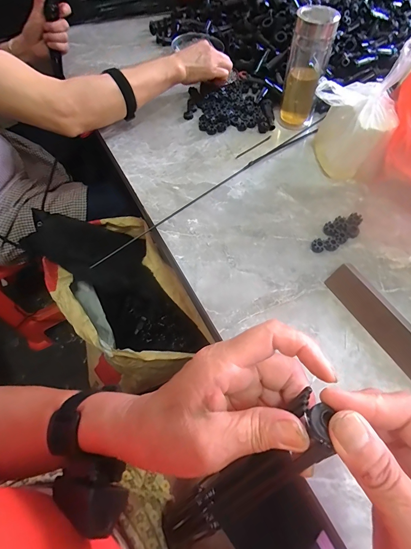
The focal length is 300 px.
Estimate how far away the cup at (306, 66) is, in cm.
51.9
